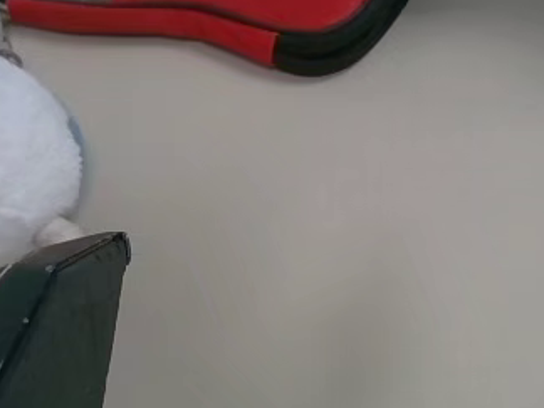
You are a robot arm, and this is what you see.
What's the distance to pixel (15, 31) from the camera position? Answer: The depth is 32.0 cm.
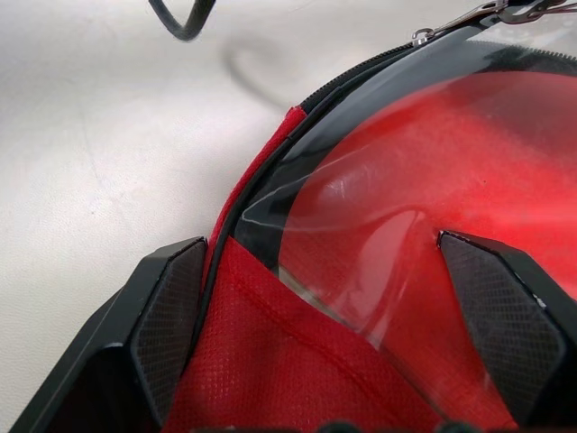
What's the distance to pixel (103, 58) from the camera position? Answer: The depth is 14.2 cm.
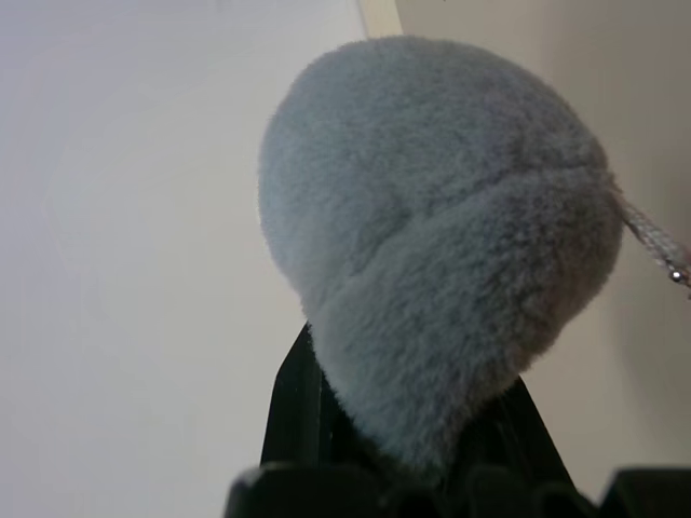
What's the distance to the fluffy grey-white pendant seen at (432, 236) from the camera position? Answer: The depth is 5.7 cm.
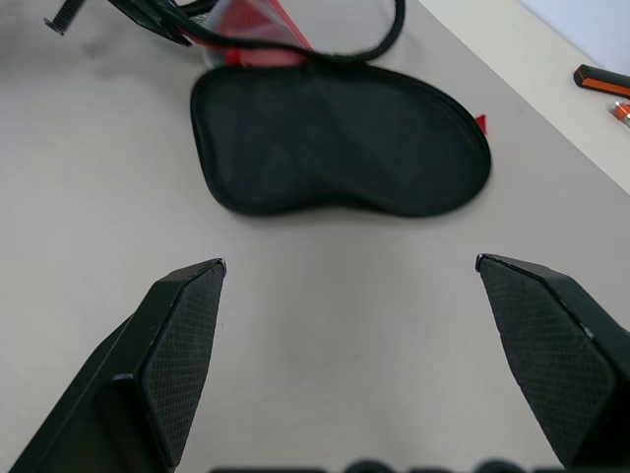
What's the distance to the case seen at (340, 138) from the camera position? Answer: The depth is 31.2 cm.
